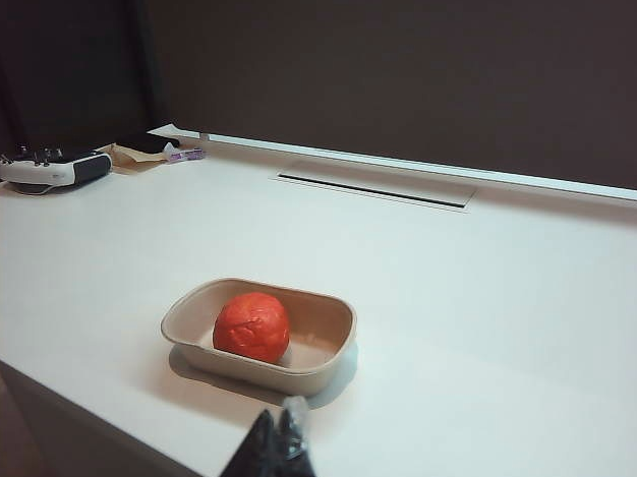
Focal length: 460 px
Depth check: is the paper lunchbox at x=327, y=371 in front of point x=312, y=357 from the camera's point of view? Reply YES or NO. YES
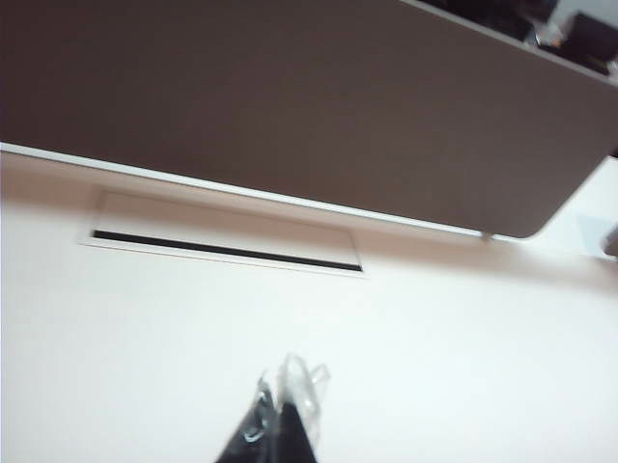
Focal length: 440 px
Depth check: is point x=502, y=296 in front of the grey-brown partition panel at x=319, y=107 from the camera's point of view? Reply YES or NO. NO
